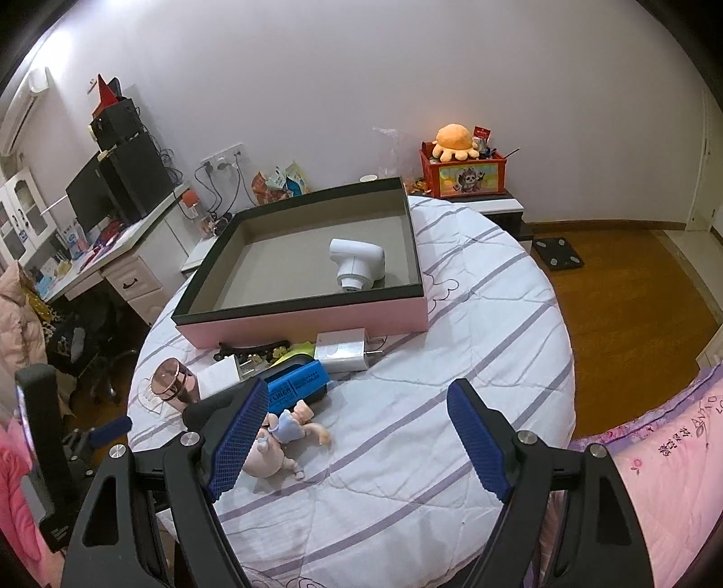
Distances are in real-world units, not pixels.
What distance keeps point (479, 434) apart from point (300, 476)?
16.6 cm

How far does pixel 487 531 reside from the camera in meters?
0.132

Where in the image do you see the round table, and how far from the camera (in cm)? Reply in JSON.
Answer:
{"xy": [475, 344], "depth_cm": 23.5}

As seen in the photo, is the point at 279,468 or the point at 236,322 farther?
the point at 236,322

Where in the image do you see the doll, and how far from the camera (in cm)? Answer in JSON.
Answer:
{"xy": [280, 439], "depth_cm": 19.4}

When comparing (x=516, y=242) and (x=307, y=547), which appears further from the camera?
(x=516, y=242)

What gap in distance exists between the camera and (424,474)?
0.564 ft

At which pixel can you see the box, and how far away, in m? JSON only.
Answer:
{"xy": [298, 312], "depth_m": 0.251}

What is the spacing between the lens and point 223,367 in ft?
0.857

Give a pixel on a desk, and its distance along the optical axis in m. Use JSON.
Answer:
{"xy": [127, 253], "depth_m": 0.820}

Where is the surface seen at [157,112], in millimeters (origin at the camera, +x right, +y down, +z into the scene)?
(-972, -966, 830)

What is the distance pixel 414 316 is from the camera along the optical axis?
0.806 ft

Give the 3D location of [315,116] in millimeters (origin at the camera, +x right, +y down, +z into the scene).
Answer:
(-173, -822, 965)

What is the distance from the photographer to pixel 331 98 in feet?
2.983

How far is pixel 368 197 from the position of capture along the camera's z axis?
39.8cm

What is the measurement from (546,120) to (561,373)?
1391 mm

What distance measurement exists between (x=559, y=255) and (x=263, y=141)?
1592 mm

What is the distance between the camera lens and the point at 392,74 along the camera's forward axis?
0.826 meters

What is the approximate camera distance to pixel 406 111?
37.10 inches

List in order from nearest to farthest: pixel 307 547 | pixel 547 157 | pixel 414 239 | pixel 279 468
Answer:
pixel 307 547, pixel 279 468, pixel 414 239, pixel 547 157

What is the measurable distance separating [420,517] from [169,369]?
26.2 cm
